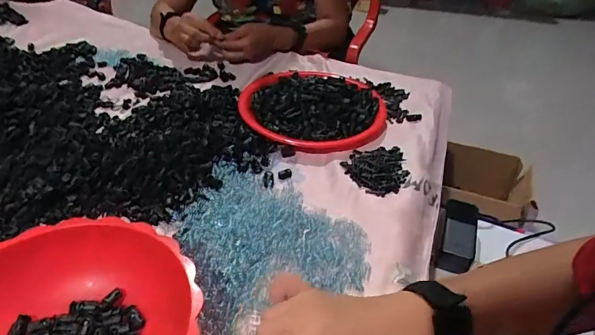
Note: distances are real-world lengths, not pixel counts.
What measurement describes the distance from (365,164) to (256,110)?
0.232m

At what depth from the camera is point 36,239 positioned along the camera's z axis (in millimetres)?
429

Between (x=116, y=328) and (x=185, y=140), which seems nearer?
(x=116, y=328)

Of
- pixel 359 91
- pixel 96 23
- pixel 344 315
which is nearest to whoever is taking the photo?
pixel 344 315

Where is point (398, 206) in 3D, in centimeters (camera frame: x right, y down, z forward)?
(13.9, 5.3, 57.5)

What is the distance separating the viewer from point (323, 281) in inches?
18.92

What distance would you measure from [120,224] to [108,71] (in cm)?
54.7

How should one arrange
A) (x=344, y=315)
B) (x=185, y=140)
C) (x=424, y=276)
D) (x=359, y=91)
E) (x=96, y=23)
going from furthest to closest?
(x=96, y=23) > (x=359, y=91) > (x=185, y=140) > (x=424, y=276) > (x=344, y=315)

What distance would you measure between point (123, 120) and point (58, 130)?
0.338ft

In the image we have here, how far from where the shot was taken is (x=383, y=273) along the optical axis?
1.617 ft

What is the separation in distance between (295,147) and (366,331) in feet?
1.237

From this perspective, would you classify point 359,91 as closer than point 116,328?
No

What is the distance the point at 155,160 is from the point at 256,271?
222 millimetres

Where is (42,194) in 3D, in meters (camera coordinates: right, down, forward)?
(-0.336, 0.036, 0.550)

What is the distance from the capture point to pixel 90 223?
440 mm

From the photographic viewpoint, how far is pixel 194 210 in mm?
549

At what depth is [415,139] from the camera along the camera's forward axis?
71.7 cm

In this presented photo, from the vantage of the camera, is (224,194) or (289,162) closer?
(224,194)

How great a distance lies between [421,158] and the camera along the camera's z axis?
680 mm

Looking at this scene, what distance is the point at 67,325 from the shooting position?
419 mm

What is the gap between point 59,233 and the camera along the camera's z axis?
435 mm

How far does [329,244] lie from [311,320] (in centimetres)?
19.2

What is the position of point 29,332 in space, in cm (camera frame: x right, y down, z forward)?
(-26.5, 16.3, 41.1)
